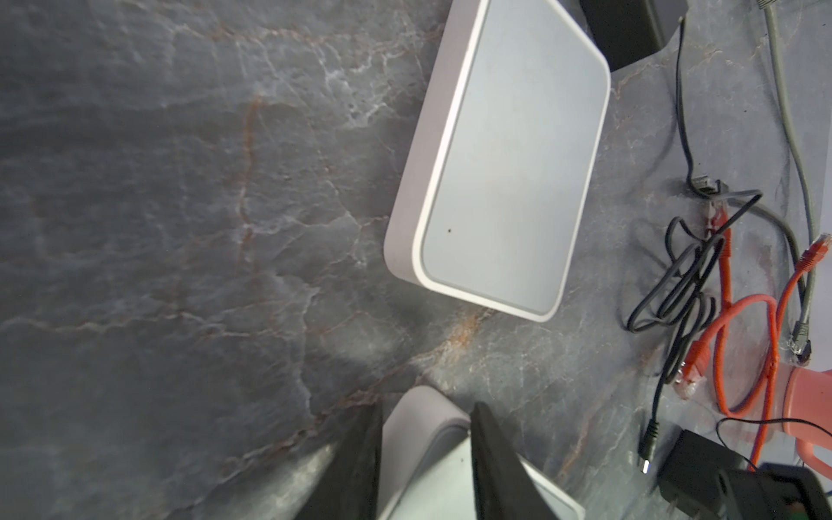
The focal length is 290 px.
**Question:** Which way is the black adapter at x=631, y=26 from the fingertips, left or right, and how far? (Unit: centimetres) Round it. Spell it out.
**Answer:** ten centimetres right

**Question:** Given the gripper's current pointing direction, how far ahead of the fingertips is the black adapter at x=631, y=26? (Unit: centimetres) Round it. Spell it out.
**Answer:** ten centimetres

